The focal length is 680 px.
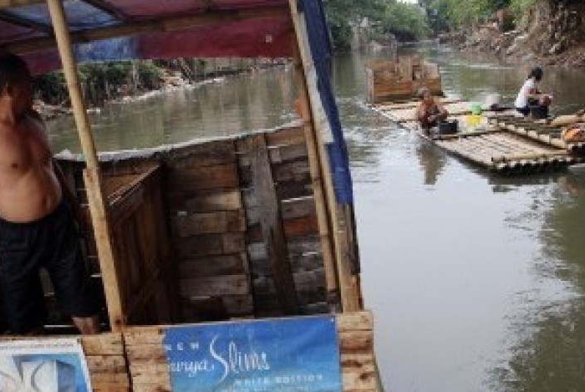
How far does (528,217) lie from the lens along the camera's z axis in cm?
984

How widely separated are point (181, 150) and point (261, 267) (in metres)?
1.11

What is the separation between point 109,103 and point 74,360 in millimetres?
33403

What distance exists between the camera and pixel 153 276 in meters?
4.64

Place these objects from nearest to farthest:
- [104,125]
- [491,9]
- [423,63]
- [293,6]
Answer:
1. [293,6]
2. [423,63]
3. [104,125]
4. [491,9]

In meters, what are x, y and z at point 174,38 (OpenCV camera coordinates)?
(-0.87, -1.16, 4.99)

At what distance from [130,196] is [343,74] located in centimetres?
3773

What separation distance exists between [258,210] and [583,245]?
525 cm

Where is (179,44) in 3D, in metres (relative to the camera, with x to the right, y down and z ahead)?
(-0.85, -1.13, 5.05)

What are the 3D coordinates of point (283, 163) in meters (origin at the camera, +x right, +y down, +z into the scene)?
(-0.07, -0.25, 5.25)

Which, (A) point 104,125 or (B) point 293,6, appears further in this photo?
(A) point 104,125

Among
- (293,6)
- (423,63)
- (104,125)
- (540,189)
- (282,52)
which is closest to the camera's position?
(293,6)

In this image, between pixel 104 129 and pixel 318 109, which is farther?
pixel 104 129

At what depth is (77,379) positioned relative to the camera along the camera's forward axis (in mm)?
3525

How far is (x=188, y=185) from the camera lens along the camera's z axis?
528cm

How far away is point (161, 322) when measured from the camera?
486 cm

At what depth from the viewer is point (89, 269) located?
5112 millimetres

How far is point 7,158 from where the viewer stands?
3.64 metres

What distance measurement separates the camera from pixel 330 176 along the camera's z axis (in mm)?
3656

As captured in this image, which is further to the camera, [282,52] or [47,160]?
[282,52]

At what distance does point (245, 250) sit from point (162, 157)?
0.97 m

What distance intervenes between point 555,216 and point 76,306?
7700 mm

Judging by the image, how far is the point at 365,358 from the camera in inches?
134
